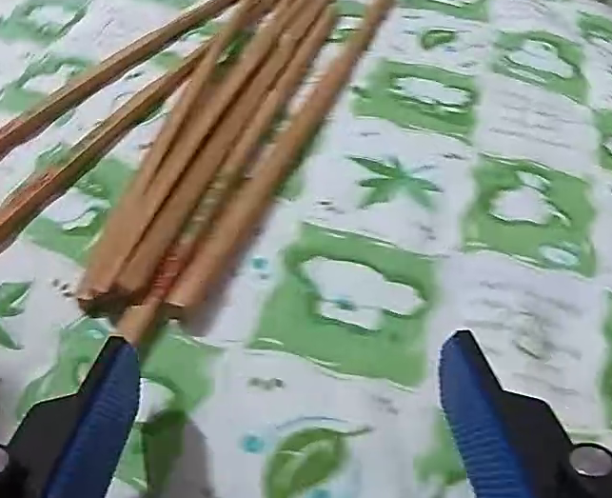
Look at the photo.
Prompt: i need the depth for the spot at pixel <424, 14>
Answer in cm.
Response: ~25.5 centimetres

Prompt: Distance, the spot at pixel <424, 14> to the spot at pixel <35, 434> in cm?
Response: ~24.2 centimetres

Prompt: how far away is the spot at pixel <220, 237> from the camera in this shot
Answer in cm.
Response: ~16.4 centimetres

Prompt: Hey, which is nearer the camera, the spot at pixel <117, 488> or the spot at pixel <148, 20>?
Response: The spot at pixel <117, 488>

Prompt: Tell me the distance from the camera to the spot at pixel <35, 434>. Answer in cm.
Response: ~8.4 centimetres

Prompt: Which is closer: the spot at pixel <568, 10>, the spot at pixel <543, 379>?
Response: The spot at pixel <543, 379>

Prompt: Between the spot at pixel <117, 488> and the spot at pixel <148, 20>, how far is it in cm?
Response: ~20.8 centimetres

